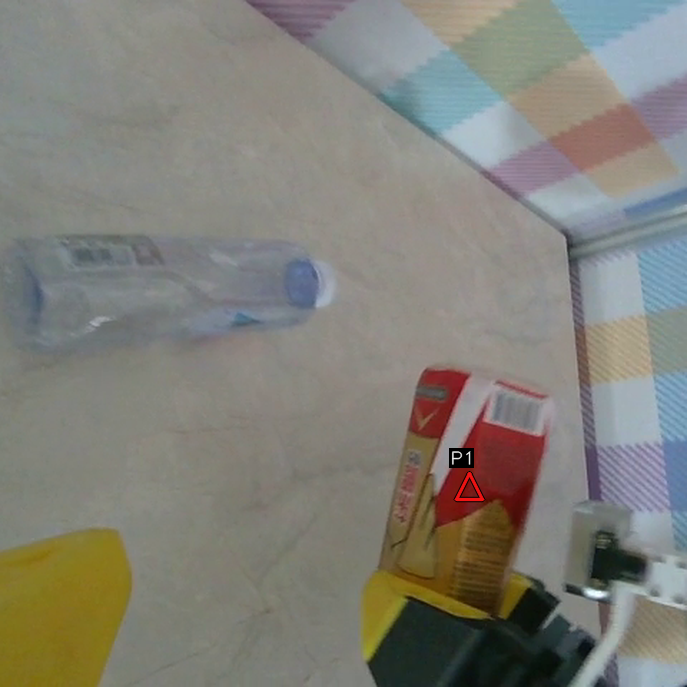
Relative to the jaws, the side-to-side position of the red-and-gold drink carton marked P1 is 31 mm to the right.
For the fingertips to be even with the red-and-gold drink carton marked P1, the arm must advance 144 mm.
